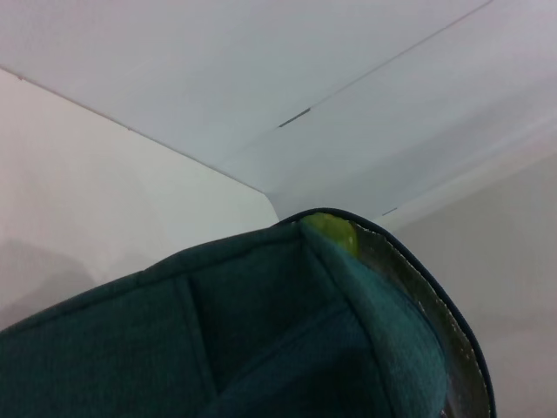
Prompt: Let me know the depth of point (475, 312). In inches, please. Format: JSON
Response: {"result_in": 57.5}

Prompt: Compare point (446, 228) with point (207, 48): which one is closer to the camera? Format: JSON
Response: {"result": "point (207, 48)"}

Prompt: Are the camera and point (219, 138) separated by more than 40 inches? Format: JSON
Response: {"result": false}

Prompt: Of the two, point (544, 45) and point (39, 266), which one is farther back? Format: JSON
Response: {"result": "point (544, 45)"}

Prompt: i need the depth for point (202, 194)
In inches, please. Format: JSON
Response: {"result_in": 24.2}

